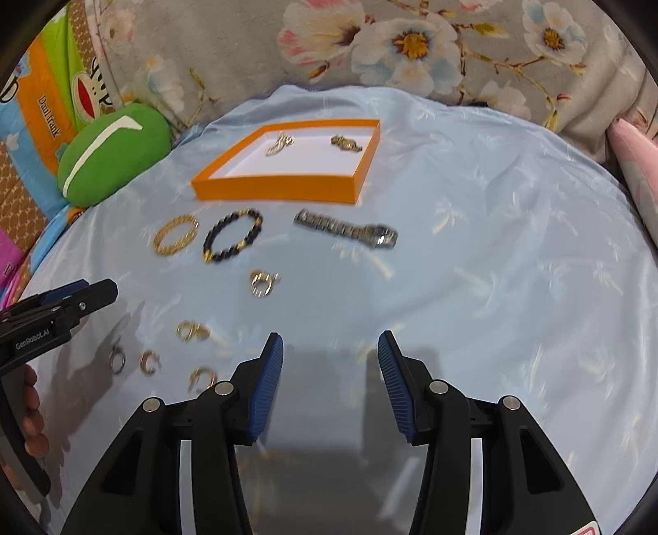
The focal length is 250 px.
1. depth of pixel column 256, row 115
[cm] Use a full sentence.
The distance from the camera to pixel column 256, row 115 comes out to 43 cm.
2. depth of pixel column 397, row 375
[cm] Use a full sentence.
The distance from the camera to pixel column 397, row 375 comes out to 9 cm.
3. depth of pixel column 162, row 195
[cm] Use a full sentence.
The distance from the camera to pixel column 162, row 195 comes out to 33 cm.
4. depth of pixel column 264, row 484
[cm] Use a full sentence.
The distance from the camera to pixel column 264, row 484 comes out to 9 cm.
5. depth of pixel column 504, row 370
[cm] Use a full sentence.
The distance from the camera to pixel column 504, row 370 comes out to 12 cm.
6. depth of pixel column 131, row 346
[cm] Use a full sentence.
The distance from the camera to pixel column 131, row 346 comes out to 15 cm.
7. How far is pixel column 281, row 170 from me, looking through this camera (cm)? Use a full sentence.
The camera is separated from pixel column 281, row 170 by 31 cm.
